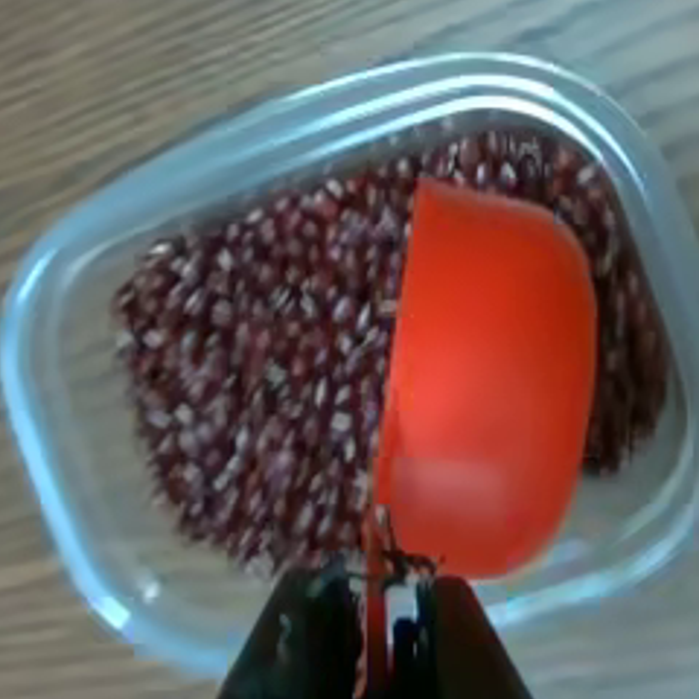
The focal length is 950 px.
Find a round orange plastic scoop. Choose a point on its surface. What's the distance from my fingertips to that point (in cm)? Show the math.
Where the fingertips would meet: pixel (403, 626), depth ≈ 9.5 cm
Round orange plastic scoop: pixel (493, 324), depth ≈ 12.5 cm
Ahead = object depth − fingertip depth = 12.5 − 9.5 = 3.0 cm
Right of the fingertips ≈ 1.2 cm
Down from the fingertips ≈ -2.9 cm
Distance = √(ahead² + right² + down²) = √(3.0² + 1.2² + (-2.9)²) = 4.3 cm
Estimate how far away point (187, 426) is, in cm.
23.7
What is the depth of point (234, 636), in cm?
22.0
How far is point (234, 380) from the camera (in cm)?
23.5
